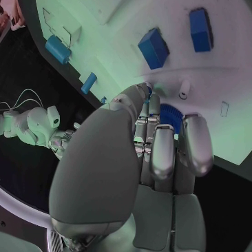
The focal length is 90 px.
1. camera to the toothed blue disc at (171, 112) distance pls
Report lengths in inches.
5.0 in
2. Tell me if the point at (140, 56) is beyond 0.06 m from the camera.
Yes
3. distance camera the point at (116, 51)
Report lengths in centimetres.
10.4 cm
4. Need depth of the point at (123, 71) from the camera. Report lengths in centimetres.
13.5 cm
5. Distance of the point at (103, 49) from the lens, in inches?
4.6 in
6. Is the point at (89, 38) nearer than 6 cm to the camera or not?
No
